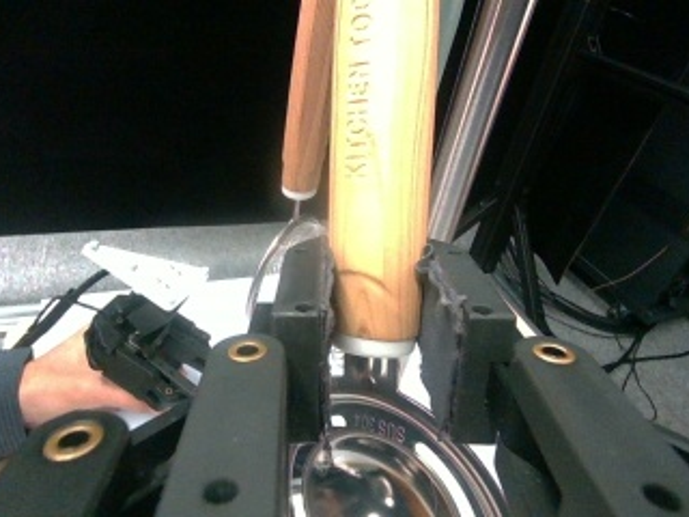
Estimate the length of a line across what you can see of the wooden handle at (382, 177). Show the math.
Actual size ≈ 2.1 cm
Endpoints: (333, 175), (430, 180)
Apparent size = √((430 - 333)² + (180 - 175)²) = 97 px
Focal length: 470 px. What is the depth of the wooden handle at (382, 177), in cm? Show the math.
Depth = focal length × actual size / apparent size = 470 × 2.1 / 97 = 10.2 cm
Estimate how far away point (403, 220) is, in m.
0.097
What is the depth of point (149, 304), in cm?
34.5
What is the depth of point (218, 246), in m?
1.503
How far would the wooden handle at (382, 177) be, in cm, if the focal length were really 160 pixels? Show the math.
Depth = focal length × actual size / apparent size = 160 × 2.1 / 97 = 3.5 cm
